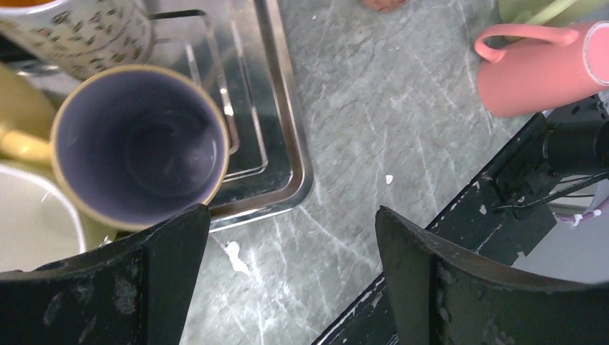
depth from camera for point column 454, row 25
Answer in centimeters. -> 35.1
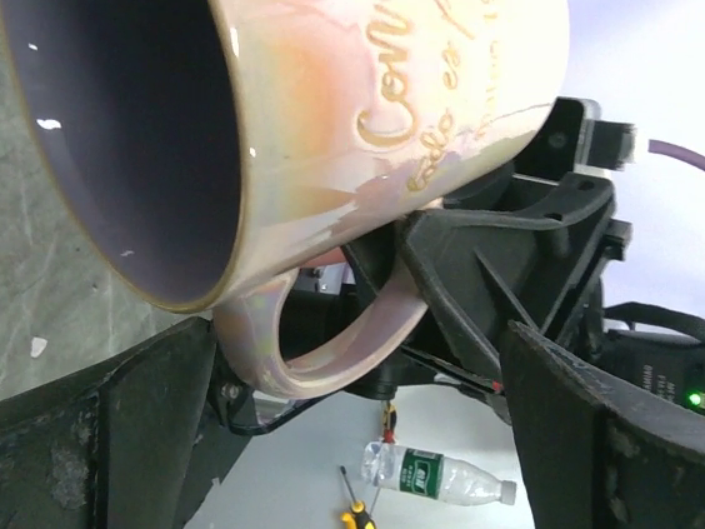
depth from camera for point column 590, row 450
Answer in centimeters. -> 8.3
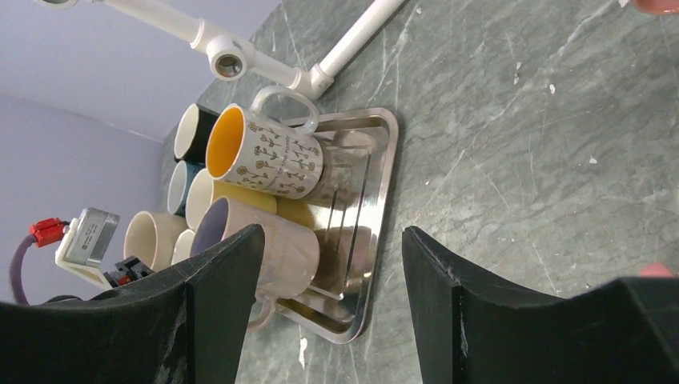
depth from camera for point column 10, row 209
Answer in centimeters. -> 67.2
